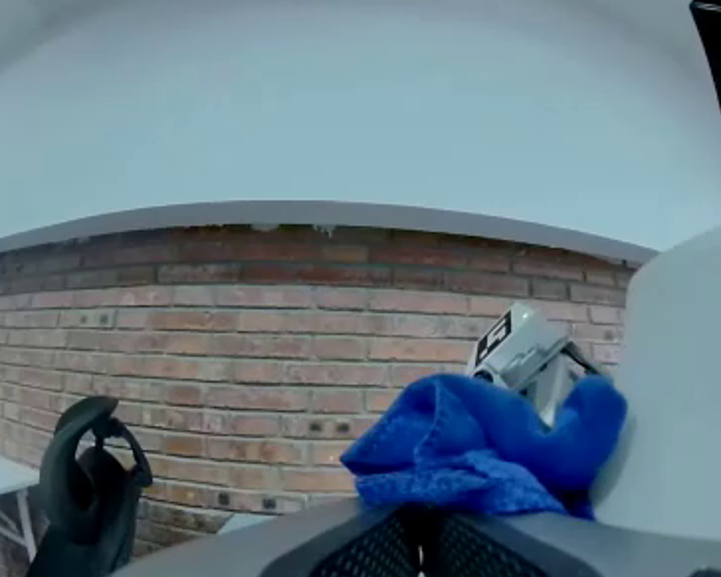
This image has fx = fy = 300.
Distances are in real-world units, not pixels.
The distance separating the point at (375, 119) and the point at (167, 464) is roughly 38 in.
The distance from the camera to the point at (385, 149) comes out to 26 in.
From where the picture was taken, the point at (478, 179) is about 25 in away.
Looking through the camera, the point at (167, 464) is about 24 in away.
Looking through the camera, the point at (466, 230) is about 27 in away.
The point at (335, 522) has a depth from the camera of 3 in.
From the look of it, the point at (375, 119) is 28 in from the camera.
The camera sees the point at (197, 447) at a depth of 24 in.
